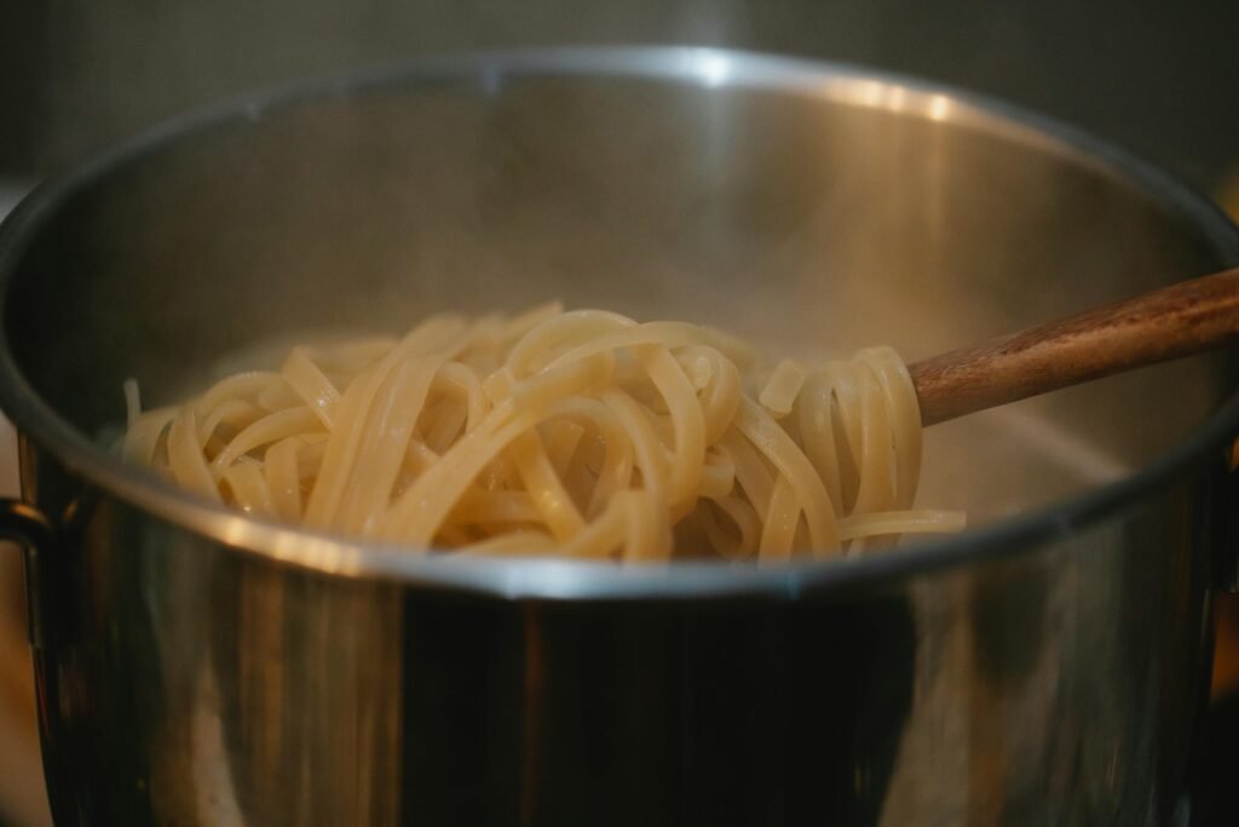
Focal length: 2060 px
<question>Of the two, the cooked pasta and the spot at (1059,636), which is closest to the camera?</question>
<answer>spot at (1059,636)</answer>
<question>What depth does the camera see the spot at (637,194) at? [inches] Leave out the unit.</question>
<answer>17.8</answer>
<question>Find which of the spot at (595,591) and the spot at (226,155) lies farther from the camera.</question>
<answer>spot at (226,155)</answer>
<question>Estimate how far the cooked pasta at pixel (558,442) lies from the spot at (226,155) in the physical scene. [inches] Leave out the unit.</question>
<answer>3.9</answer>
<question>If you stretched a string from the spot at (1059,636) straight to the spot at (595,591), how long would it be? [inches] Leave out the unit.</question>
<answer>2.8</answer>
